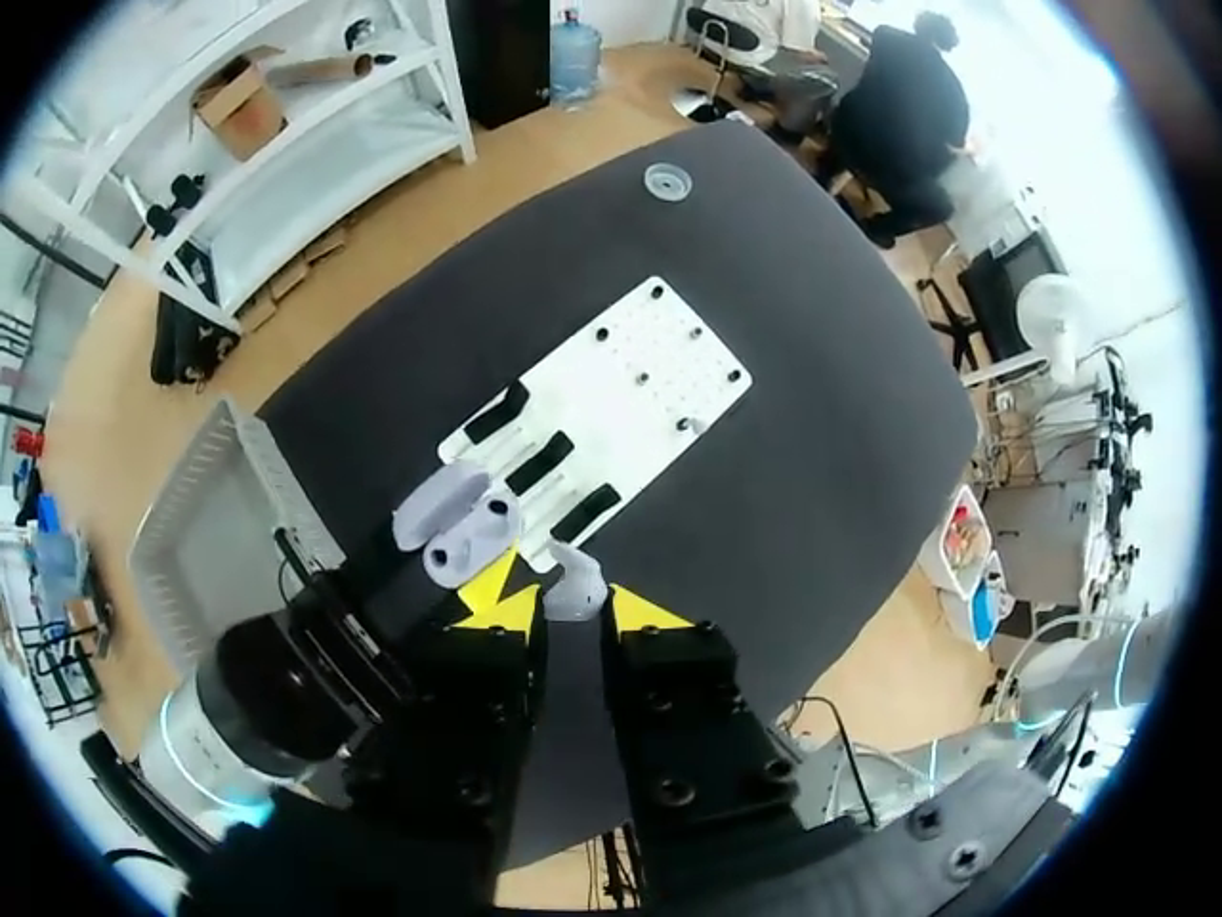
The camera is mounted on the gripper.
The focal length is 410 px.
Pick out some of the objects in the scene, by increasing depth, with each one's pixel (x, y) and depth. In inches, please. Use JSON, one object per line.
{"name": "cardboard box", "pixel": [296, 270], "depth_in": 43.7}
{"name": "cardboard box", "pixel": [333, 239], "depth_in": 44.7}

